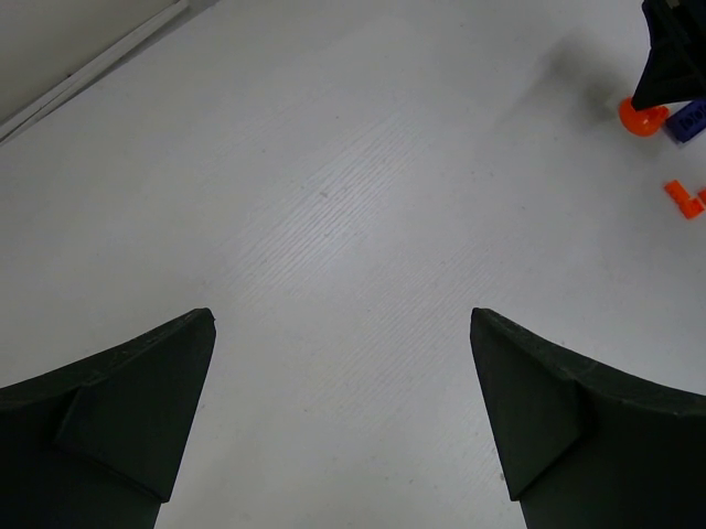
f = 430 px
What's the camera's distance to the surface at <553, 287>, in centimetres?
39.9 centimetres
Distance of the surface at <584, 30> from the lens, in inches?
18.3 inches
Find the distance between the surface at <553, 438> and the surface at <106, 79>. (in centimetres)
43.8 centimetres
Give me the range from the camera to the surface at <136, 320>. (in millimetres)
341 millimetres
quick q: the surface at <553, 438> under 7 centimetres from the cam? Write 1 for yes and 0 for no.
0
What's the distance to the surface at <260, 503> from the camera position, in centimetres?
32.8 centimetres
